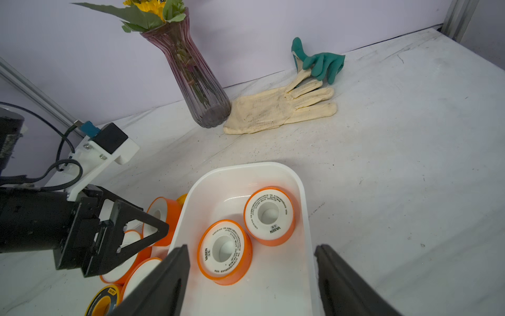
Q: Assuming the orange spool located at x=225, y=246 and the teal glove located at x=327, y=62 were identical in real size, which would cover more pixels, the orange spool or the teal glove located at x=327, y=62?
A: The orange spool.
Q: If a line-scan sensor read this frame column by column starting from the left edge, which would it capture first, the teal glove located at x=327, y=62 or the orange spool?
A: The orange spool.
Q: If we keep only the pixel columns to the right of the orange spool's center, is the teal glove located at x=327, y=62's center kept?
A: Yes.
